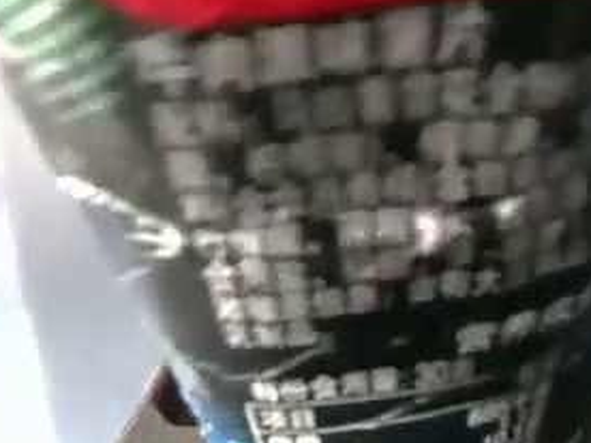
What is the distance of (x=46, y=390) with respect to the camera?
0.706 ft

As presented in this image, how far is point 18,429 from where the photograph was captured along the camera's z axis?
0.683ft

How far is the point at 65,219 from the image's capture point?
0.859 feet

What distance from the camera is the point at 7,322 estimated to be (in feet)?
0.77

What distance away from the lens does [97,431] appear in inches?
8.01

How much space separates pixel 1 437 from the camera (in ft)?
0.68

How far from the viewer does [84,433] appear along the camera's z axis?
0.20 metres
